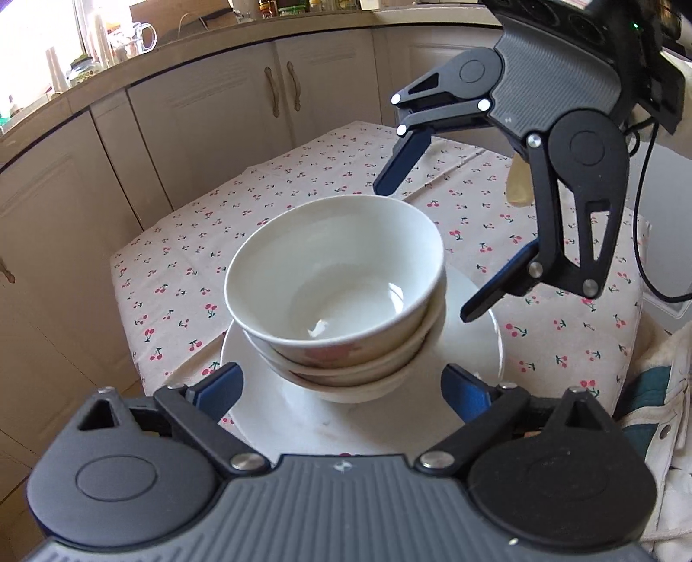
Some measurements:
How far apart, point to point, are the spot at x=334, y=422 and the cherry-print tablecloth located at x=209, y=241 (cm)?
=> Around 29.1 centimetres
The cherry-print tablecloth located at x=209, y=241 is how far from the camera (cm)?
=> Around 38.1 centimetres
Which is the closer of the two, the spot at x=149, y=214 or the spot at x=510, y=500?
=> The spot at x=510, y=500
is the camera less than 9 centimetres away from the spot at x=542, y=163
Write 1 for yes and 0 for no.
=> 0
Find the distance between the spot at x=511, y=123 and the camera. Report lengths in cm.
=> Around 13.2 centimetres
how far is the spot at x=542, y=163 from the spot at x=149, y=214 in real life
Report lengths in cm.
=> Around 74.9 centimetres
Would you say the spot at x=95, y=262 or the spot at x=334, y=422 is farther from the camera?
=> The spot at x=95, y=262
